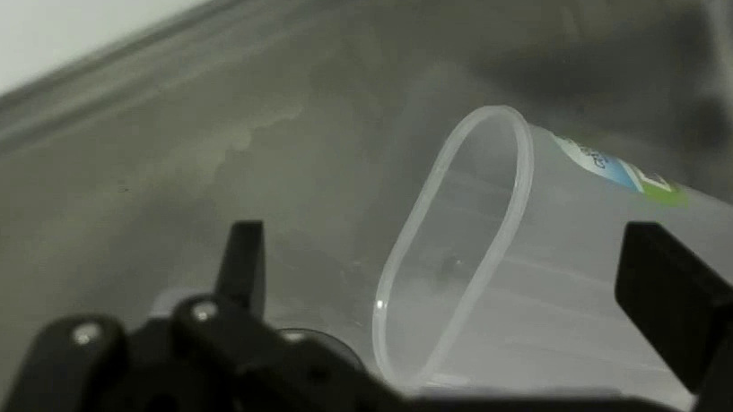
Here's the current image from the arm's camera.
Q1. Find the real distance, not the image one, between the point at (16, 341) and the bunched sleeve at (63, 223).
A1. No bunched sleeve in view.

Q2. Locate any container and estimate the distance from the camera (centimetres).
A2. (572, 252), 34.5cm

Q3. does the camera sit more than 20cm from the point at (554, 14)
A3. Yes.

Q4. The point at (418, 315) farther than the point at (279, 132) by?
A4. Approximately 6.3cm.

